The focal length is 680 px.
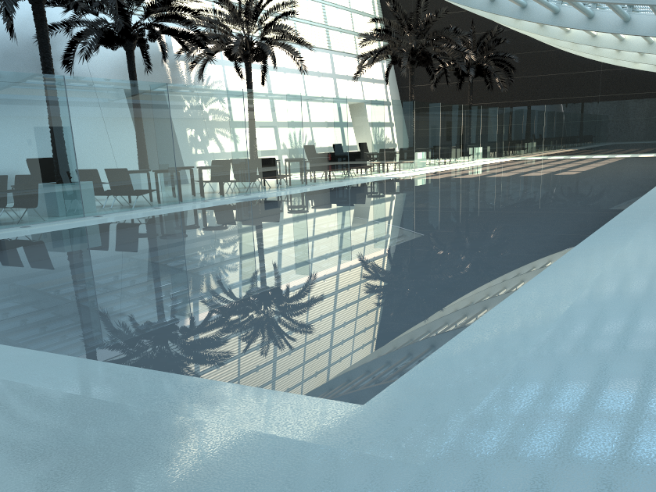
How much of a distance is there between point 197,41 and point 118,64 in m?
4.01

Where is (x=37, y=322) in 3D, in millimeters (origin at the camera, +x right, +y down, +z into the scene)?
(-2334, 610, 5447)

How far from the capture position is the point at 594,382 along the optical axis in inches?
136

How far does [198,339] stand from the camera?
4.75m

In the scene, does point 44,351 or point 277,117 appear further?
point 277,117

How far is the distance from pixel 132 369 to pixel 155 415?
947 millimetres

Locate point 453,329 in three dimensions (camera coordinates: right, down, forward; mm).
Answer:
(881, 580, 4747)

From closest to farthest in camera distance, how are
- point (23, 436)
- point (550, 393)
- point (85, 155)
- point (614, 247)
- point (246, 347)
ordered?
point (23, 436) → point (550, 393) → point (246, 347) → point (614, 247) → point (85, 155)

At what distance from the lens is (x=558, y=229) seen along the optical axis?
959 cm

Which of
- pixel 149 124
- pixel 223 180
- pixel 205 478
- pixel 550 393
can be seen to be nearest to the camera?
pixel 205 478

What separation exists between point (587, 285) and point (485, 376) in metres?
2.59

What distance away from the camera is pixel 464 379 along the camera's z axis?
3662 mm

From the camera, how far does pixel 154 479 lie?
257 cm

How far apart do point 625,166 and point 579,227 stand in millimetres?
17579

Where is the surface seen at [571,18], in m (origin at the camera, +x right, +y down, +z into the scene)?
(6.82, -6.26, 20.42)

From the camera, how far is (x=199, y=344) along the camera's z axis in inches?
181

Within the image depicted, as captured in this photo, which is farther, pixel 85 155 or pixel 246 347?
pixel 85 155

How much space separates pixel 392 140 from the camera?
26.5 metres

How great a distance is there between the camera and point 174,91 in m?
16.2

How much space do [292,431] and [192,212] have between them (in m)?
12.0

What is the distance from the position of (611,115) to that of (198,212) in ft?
92.8

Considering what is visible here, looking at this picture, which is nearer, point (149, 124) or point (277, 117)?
point (149, 124)

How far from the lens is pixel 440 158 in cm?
3101
